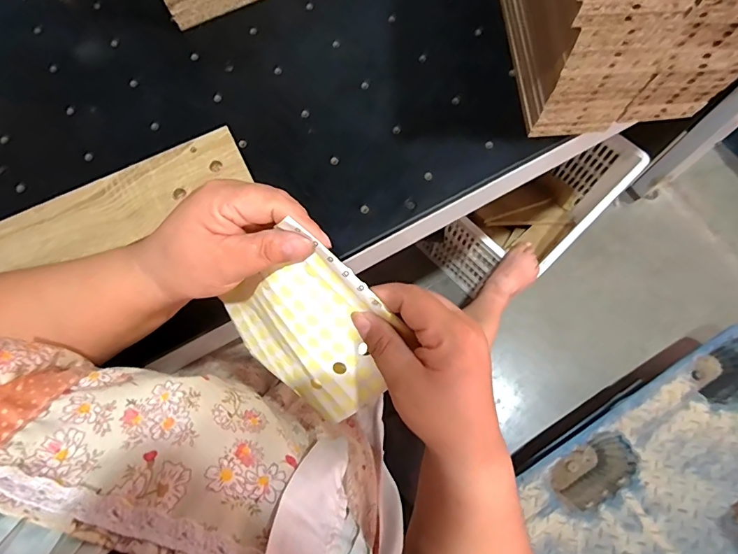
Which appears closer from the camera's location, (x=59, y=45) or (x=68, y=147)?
(x=68, y=147)

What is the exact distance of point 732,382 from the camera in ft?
3.71

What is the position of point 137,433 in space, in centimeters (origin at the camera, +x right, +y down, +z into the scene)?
(-12.7, 8.6, 23.9)

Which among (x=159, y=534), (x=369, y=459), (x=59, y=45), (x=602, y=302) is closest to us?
(x=159, y=534)

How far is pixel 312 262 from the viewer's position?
0.28m

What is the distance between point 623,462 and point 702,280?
0.61 m

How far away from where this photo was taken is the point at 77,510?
20.1 centimetres

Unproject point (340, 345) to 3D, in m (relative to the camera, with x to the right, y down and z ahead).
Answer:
(-0.019, 0.047, 0.298)

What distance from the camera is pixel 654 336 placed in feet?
4.19

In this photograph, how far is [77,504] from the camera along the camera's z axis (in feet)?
0.67

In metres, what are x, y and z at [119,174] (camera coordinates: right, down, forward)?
(-0.273, -0.112, 0.477)

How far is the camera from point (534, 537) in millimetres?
1006

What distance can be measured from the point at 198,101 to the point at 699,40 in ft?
1.73

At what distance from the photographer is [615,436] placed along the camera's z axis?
1.07 m

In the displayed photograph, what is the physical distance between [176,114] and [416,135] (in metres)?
0.29

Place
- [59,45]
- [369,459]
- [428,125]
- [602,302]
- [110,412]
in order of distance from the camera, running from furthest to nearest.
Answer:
[602,302]
[59,45]
[428,125]
[369,459]
[110,412]

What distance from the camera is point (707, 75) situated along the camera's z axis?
0.43 meters

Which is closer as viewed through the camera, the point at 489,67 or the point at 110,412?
the point at 110,412

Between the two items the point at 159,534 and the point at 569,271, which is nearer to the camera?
the point at 159,534

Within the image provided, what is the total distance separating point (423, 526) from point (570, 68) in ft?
1.35

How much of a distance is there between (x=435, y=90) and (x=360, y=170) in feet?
0.47

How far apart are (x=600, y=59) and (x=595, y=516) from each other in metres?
1.02

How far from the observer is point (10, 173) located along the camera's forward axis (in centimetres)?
51.4
